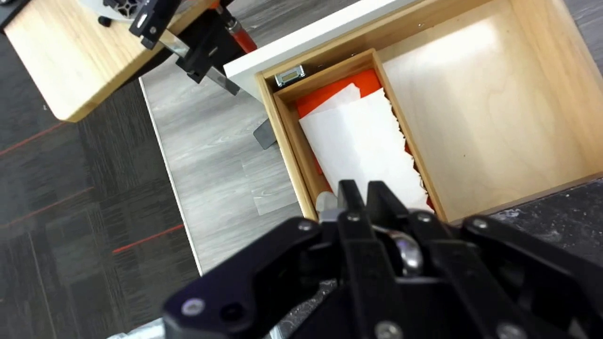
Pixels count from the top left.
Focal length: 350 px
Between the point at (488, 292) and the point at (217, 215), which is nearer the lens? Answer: point at (488, 292)
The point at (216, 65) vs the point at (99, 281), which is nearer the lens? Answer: point at (216, 65)
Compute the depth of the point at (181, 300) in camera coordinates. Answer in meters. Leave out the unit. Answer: 0.09
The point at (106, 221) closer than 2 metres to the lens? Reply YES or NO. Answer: YES.
